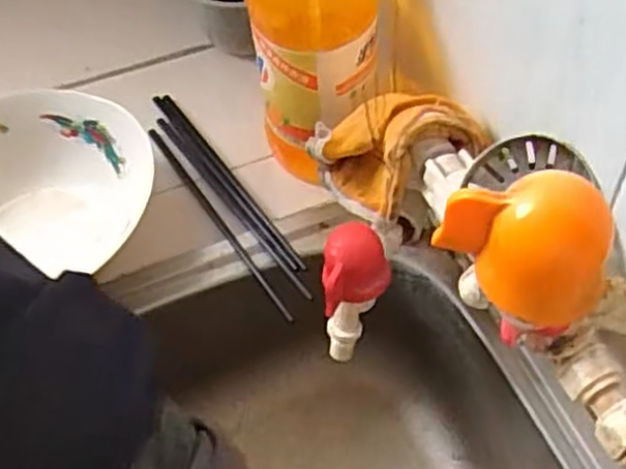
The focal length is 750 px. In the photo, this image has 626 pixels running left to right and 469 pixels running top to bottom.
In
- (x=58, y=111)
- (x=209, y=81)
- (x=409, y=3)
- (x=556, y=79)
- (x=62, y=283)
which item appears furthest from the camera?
(x=209, y=81)

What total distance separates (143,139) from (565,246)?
42.7 cm

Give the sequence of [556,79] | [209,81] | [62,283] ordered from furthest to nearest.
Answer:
[209,81] → [556,79] → [62,283]

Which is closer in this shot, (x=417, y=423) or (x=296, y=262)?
(x=296, y=262)

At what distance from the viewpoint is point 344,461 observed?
25.20 inches

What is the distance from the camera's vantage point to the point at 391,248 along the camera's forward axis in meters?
0.51

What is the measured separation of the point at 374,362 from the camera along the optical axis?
64.2 centimetres

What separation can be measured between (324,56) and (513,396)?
0.26 m

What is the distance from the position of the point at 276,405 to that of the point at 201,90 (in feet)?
0.96

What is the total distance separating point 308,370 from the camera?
0.66 metres

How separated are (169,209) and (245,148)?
0.08 meters

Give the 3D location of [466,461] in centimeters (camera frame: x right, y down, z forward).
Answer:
(12.4, 18.0, 60.5)

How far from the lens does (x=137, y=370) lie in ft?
1.08

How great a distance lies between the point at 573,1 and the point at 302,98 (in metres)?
0.21

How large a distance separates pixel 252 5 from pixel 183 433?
0.983ft

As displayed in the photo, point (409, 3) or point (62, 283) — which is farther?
point (409, 3)

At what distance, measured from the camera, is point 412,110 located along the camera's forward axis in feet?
1.52

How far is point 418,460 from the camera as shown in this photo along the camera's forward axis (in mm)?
620

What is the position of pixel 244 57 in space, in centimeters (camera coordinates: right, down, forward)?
(-6.4, -17.1, 70.9)

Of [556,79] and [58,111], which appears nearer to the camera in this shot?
[556,79]

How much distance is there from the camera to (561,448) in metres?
0.47

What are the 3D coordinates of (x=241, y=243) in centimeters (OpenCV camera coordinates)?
(-5.3, 0.5, 57.7)

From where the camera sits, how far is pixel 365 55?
0.53 m
